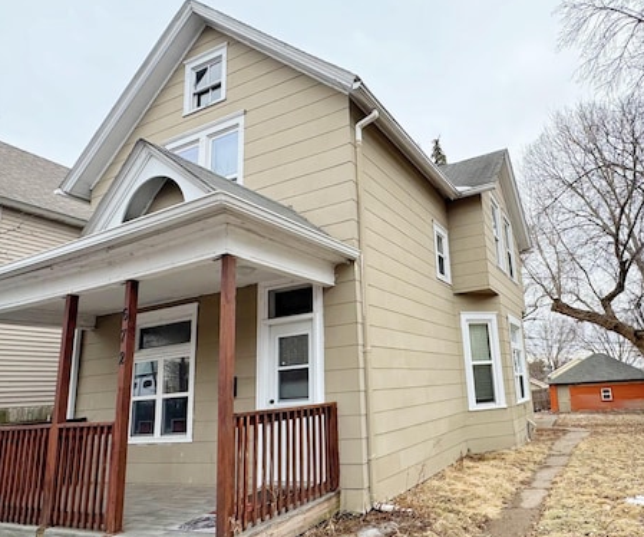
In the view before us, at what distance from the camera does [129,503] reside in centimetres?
587

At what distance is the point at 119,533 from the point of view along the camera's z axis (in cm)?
457

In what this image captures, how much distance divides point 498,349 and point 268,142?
608 centimetres

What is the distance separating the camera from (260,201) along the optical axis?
5.67 m

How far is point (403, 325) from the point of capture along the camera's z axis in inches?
272

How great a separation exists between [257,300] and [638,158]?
1030 cm

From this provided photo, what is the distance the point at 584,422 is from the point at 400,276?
13.7 meters

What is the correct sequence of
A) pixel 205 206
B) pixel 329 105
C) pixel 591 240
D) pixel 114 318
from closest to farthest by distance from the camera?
pixel 205 206
pixel 329 105
pixel 114 318
pixel 591 240

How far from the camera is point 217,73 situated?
8.22m

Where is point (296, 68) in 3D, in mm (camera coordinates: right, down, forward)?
(-362, -2879, 6907)

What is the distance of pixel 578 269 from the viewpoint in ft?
61.6

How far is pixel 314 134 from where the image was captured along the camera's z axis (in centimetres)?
666

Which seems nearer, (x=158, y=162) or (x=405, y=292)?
(x=158, y=162)

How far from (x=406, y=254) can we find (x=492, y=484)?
3.50 meters

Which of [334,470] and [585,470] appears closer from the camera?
[334,470]

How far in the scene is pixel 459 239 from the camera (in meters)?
9.58

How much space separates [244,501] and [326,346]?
2.06 metres

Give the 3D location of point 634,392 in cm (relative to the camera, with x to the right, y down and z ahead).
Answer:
(1730, 686, 2558)

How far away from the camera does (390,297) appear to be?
21.8ft

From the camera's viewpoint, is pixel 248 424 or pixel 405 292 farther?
pixel 405 292

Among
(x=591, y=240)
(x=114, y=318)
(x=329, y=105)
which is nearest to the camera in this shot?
(x=329, y=105)

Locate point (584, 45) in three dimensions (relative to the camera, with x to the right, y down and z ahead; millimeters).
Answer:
(5180, -4395, 9223)

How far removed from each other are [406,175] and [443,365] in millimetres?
3363
